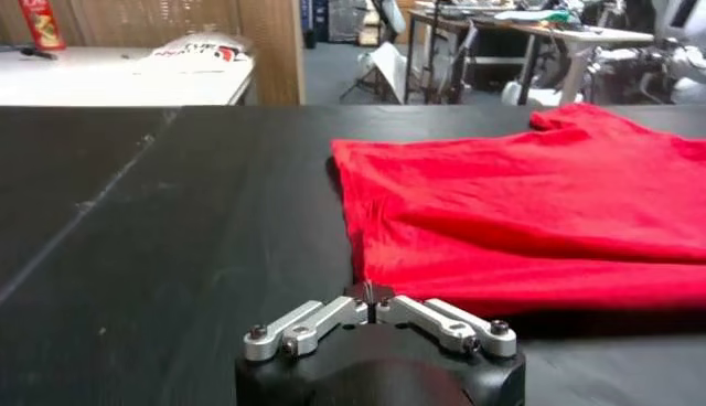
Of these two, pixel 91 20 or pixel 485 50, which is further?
pixel 485 50

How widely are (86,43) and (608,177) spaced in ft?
4.764

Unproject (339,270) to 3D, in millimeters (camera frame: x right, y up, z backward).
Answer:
(-11, -50, -271)

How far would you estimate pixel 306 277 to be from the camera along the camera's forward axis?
0.870ft

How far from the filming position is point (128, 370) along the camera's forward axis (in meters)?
0.199

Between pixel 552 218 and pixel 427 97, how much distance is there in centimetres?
214.4

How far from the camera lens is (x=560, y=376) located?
0.206 metres

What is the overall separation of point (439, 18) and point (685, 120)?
2015 millimetres

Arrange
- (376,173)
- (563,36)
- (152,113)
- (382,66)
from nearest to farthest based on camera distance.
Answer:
(376,173) < (152,113) < (563,36) < (382,66)

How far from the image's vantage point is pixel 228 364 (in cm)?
20.4

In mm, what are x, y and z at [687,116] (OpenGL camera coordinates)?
(570, 149, -613)

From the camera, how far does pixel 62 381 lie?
0.633ft

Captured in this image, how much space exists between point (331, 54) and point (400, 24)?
5.931 ft

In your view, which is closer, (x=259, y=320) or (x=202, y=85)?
(x=259, y=320)

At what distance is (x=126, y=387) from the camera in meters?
0.190

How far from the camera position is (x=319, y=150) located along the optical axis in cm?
45.8

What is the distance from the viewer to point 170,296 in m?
0.246

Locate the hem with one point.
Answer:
[381,276]
